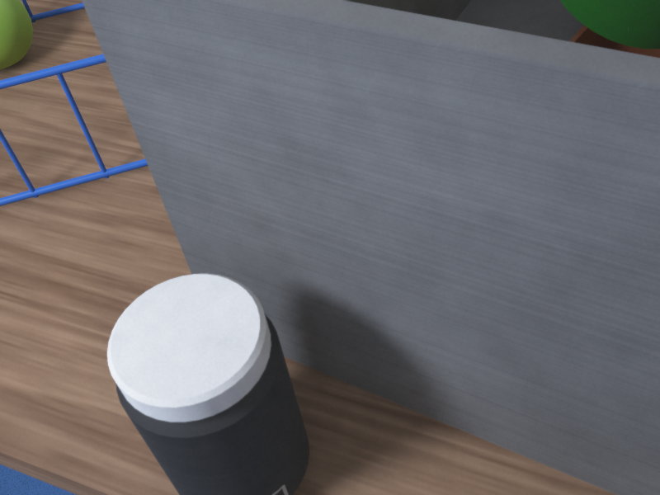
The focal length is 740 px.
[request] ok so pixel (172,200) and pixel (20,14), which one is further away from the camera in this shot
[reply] Pixel (20,14).
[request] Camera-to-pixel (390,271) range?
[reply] 0.299 meters.
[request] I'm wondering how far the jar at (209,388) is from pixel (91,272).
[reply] 0.229 meters.
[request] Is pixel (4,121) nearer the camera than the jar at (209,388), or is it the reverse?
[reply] The jar at (209,388).
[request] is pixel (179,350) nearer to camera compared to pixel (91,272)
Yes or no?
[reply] Yes.
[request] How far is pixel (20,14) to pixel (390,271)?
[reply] 0.469 meters.
